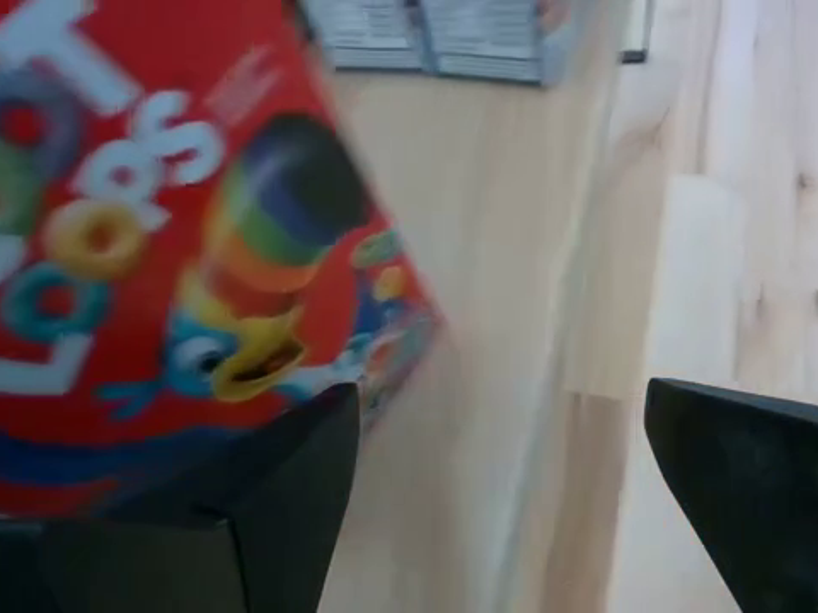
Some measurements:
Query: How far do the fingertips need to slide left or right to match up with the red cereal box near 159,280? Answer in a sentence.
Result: It's 1.9 inches to the left.
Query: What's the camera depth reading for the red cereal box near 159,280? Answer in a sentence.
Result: That's 2.9 inches.
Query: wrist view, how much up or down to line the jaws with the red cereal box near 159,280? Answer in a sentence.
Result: That's 1.3 inches up, gripper frame.
